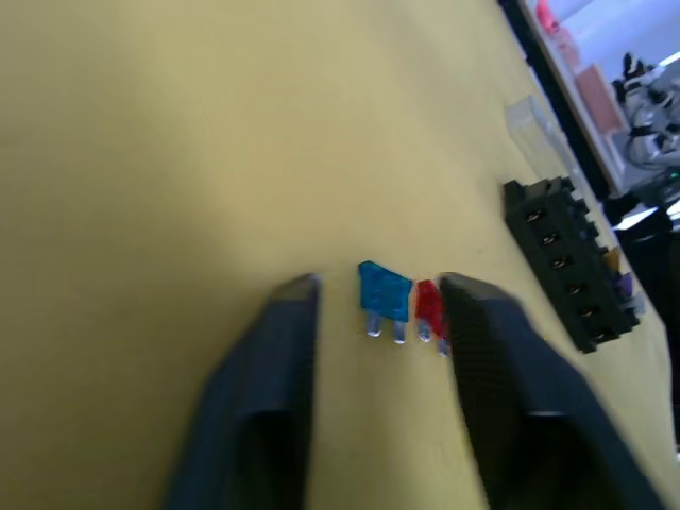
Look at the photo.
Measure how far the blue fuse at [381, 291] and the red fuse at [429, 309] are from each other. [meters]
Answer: 0.02 meters.
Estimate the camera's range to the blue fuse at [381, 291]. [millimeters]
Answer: 112 millimeters.
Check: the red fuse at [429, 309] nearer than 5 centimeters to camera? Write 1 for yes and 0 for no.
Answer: 0
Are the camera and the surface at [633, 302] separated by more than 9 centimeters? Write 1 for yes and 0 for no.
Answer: 1
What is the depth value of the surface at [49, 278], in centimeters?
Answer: 7 centimeters.
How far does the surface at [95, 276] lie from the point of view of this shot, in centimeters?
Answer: 7 centimeters.
